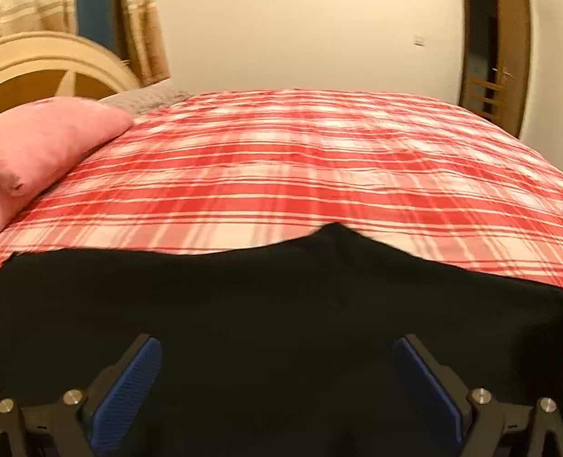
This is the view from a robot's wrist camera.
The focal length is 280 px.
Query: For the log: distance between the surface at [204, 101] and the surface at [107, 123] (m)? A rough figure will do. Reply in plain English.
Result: The distance is about 0.54 m.
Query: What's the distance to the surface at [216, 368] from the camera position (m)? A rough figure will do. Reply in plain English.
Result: Its depth is about 0.15 m.
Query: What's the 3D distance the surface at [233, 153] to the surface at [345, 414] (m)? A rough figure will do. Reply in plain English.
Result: 0.45 m
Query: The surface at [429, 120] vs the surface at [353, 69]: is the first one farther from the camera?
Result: Nope
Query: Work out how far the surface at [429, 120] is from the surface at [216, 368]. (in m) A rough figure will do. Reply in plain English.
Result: Around 0.94 m, point to point.
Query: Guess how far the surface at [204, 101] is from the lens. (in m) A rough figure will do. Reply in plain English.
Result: Around 1.09 m.
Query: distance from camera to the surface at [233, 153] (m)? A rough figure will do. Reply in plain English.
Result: Roughly 0.49 m.
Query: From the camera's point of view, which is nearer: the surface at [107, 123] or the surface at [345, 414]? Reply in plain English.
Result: The surface at [345, 414], I think.
